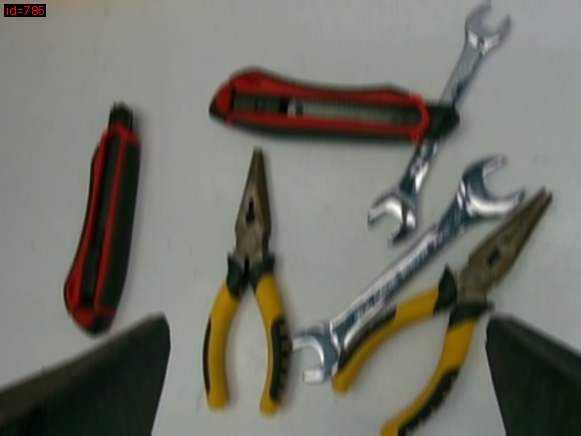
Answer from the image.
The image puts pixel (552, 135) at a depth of 282 millimeters.
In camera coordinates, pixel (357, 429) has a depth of 299 millimeters.
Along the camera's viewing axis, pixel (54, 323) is 393 millimeters out.
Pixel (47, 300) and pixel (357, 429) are 246 millimeters apart.
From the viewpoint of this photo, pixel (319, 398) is 310 millimeters away.
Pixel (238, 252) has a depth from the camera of 333 millimeters.
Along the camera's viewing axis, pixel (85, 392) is 101 millimeters out.
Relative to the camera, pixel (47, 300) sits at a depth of 398 millimeters.
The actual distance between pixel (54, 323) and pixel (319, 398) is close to 208 millimeters.
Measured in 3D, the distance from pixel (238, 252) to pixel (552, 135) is 195 millimeters.
